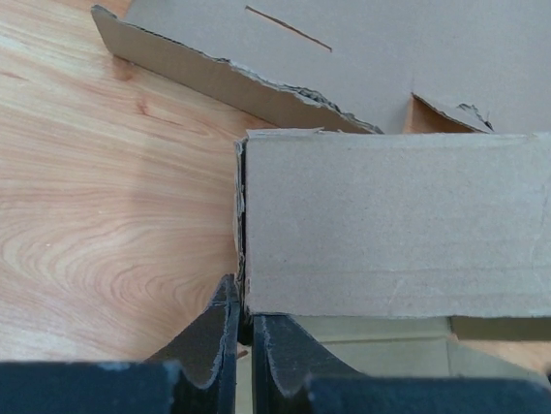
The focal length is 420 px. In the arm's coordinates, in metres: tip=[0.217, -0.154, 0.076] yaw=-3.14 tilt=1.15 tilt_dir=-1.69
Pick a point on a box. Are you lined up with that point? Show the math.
Box: at (531, 65)
Spot straight below the gripper: (245, 285)
Offset right in the image ≈ 0.236 m
Offset up in the image ≈ 0.183 m
Image right, in the arm's axes = (cos(yaw), sin(yaw)) = (cos(-3.14), sin(-3.14)) = (-1.000, -0.002)
Image up, in the arm's axes = (-sin(yaw), cos(yaw)) = (0.002, -1.000)
Move = offset right × image right + offset up × image up = 0.236 × (-1.000, -0.002) + 0.183 × (0.002, -1.000) = (-0.236, -0.183) m
Goal = tip + move = (0.217, -0.154) + (-0.236, -0.183) = (-0.019, -0.337) m
Length of the move = √((-0.236)² + (-0.183)²) = 0.299 m
Lined up (within 0.02 m)? 0.299 ≥ 0.02, so no
